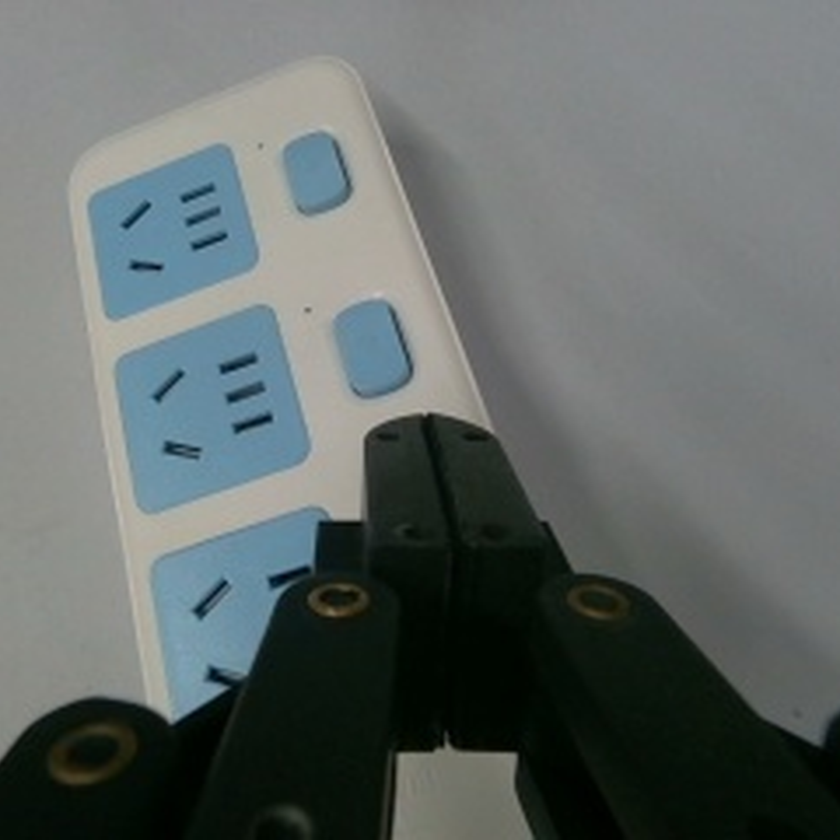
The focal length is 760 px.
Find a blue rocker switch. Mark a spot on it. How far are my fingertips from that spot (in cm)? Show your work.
Where the fingertips would meet: at (405, 478), depth ≈ 11.2 cm
Blue rocker switch: at (369, 348), depth ≈ 13.6 cm
Ahead = object depth - fingertip depth = 13.6 - 11.2 = 2.4 cm
Right of the fingertips ≈ -0.4 cm
Down from the fingertips ≈ -2.1 cm
Total distance = sqrt(ahead^2 + right^2 + down^2) = sqrt(2.4^2 + (-0.4)^2 + (-2.1)^2) = 3.2 cm
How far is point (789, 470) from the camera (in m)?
0.14
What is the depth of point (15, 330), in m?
0.20
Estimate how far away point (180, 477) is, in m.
0.14
